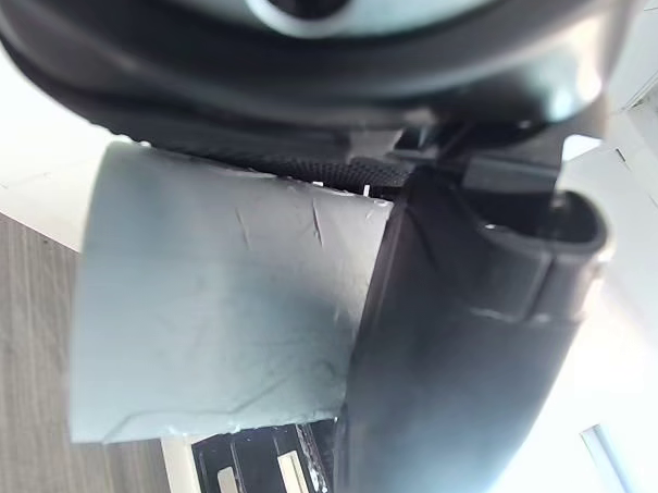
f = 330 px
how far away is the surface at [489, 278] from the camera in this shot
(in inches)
2.1 inches
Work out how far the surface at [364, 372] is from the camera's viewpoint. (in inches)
2.8 inches
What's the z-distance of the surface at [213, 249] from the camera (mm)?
78 millimetres
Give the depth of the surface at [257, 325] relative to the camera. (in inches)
3.1 inches
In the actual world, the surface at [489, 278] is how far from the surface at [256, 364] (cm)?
5.4 centimetres
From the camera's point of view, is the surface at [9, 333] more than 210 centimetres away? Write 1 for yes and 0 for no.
0
